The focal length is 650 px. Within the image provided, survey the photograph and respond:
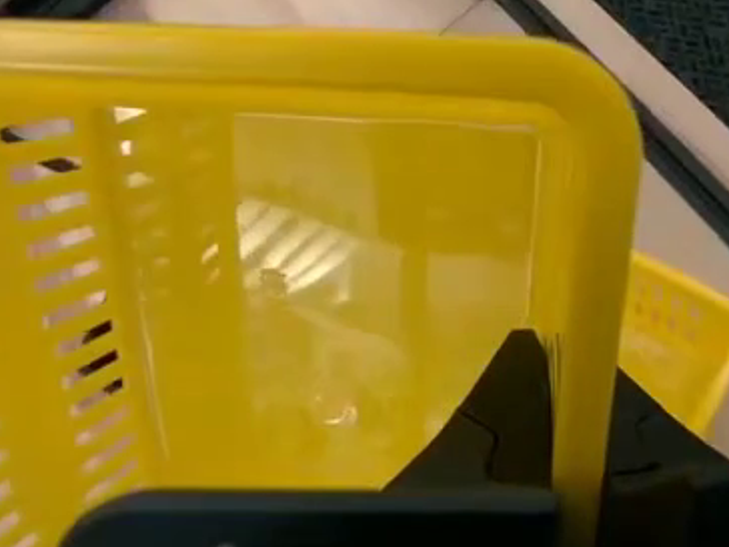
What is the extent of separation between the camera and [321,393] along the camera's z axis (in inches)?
6.64

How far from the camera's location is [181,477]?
0.170 metres

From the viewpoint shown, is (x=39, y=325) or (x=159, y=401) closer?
(x=39, y=325)

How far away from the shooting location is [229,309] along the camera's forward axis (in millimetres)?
171

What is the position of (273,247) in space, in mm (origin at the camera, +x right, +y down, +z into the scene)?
(-22, -7, 168)

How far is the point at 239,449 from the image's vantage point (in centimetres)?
17.2

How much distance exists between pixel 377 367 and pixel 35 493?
0.248ft

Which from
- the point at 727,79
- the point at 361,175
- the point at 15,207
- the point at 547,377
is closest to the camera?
the point at 547,377

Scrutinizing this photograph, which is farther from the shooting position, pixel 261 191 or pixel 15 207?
pixel 261 191

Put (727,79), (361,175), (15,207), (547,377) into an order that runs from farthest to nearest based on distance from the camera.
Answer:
(727,79) → (361,175) → (15,207) → (547,377)

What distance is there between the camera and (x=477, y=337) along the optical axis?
0.509 feet

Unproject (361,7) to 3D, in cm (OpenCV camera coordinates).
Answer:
(-0.1, -17.5, 42.3)

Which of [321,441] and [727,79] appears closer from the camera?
[321,441]

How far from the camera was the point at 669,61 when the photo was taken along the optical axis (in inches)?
23.25

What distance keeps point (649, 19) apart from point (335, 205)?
23.19 inches

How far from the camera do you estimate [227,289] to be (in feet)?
0.558

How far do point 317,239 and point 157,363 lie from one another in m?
0.048

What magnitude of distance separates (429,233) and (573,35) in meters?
0.223

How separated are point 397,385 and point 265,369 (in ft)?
0.113

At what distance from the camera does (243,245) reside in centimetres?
17.0

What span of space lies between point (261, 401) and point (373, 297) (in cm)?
4.0

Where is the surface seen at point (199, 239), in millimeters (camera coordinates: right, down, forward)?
(-39, -8, 165)

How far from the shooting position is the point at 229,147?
0.161m
